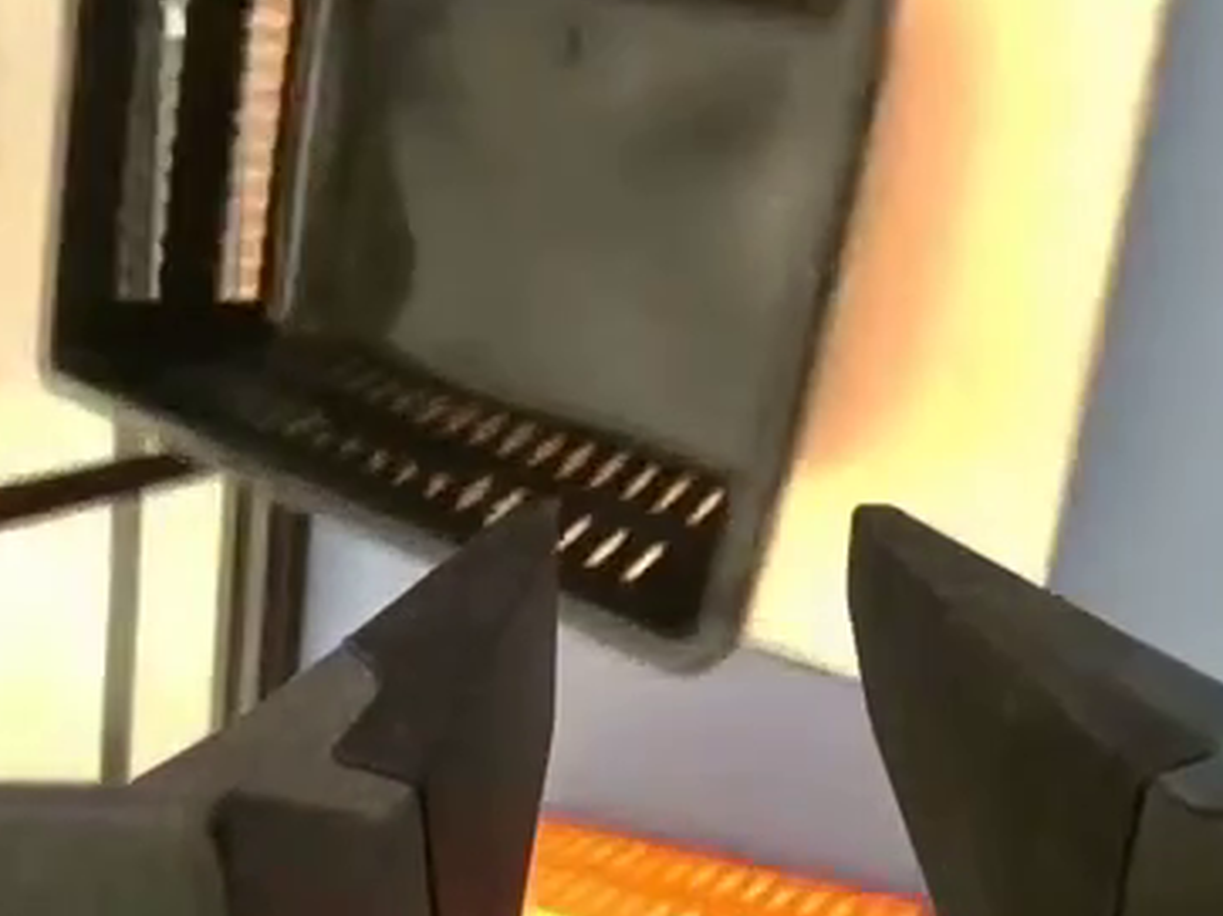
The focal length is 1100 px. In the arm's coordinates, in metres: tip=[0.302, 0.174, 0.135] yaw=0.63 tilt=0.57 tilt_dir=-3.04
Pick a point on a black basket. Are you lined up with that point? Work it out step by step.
Black basket: at (474, 72)
Going straight down, the gripper lands at: (909, 456)
Gap right in the image ≈ -0.089 m
Gap up in the image ≈ 0.073 m
Image right, in the arm's axes = (cos(yaw), sin(yaw)) = (cos(0.63), sin(0.63)) = (0.808, 0.589)
Image up, in the arm's axes = (-sin(yaw), cos(yaw)) = (-0.589, 0.808)
Move = gap right × image right + gap up × image up = -0.089 × (0.808, 0.589) + 0.073 × (-0.589, 0.808) = (-0.115, 0.007) m
New position = tip + move = (0.302, 0.174) + (-0.115, 0.007) = (0.187, 0.181) m
Length of the move = √((-0.115)² + 0.007²) = 0.115 m
Lined up (within 0.02 m)? 0.115 ≥ 0.02, so no
